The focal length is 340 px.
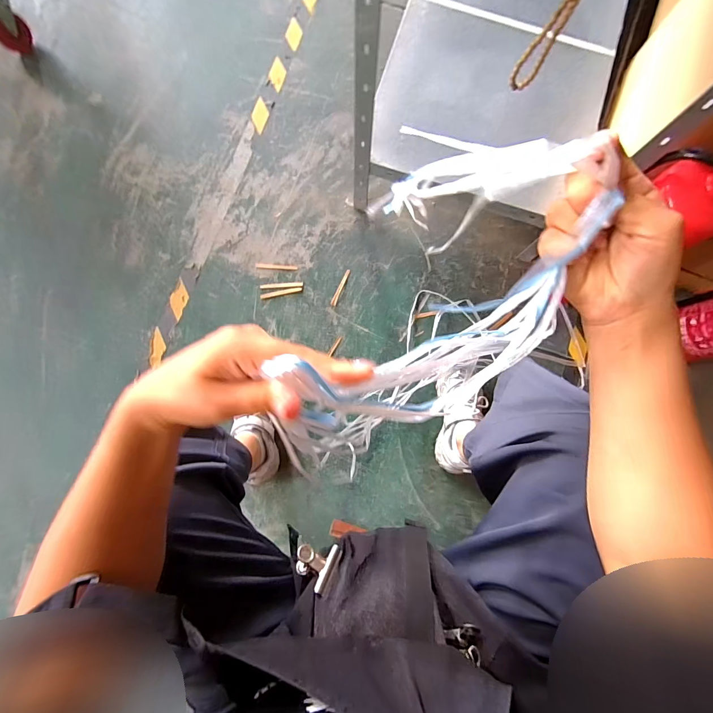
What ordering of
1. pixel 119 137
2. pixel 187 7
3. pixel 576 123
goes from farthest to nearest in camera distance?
1. pixel 187 7
2. pixel 119 137
3. pixel 576 123

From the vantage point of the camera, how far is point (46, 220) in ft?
2.950

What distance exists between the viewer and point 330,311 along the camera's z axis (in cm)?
90.3

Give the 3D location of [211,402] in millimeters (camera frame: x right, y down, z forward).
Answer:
(-86, 27, 206)

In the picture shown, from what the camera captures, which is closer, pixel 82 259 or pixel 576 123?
pixel 576 123

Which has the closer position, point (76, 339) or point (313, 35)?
point (76, 339)

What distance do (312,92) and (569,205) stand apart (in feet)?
3.522

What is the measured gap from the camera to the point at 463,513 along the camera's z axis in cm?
82.8

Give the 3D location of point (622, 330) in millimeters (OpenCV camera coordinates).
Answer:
(208, -20, 269)

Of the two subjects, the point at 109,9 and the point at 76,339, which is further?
the point at 109,9

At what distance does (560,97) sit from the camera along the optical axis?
0.815 meters

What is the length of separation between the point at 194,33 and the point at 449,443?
4.635ft

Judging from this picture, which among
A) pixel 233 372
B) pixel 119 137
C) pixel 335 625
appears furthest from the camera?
pixel 119 137

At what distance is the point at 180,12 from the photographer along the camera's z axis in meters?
1.079

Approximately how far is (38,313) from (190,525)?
866 millimetres

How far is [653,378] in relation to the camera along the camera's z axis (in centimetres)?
26.5

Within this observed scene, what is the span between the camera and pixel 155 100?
0.979 m

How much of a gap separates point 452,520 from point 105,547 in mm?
760

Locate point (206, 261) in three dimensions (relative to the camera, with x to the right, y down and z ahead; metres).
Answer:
(-0.397, -0.253, 0.913)

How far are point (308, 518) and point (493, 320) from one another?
706 millimetres

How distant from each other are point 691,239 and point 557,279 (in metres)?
0.545

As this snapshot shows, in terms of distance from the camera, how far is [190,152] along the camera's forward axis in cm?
96.4

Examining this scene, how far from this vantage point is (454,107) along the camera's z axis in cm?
80.3
